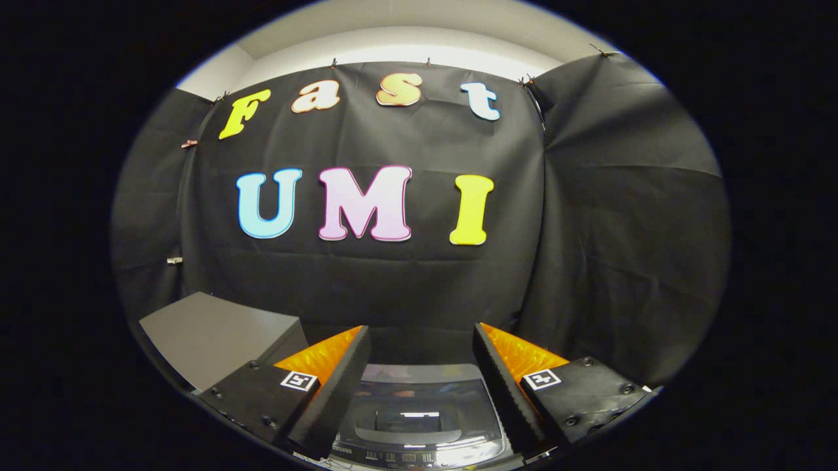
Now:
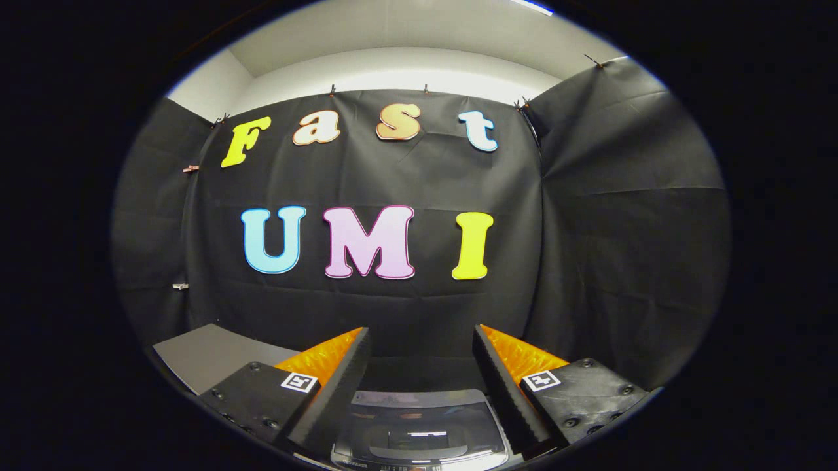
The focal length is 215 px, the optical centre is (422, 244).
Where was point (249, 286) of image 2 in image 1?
[241, 253]
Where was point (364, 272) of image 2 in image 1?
[359, 233]
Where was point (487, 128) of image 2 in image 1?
[490, 99]
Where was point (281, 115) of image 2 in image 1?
[281, 87]
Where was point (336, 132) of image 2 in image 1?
[336, 99]
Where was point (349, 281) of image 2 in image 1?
[344, 243]
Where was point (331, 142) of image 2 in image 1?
[330, 108]
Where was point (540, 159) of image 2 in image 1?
[543, 131]
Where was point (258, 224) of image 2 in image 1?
[253, 188]
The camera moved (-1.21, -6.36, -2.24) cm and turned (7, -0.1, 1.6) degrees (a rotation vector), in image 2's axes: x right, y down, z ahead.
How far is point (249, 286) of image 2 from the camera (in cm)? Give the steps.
In image 1: (241, 253)
Lens distortion: too large to triangulate
Depth by eye ≈ 71.3 cm
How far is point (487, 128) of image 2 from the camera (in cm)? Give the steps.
In image 1: (490, 99)
Lens distortion: too large to triangulate
Depth by eye ≈ 87.6 cm
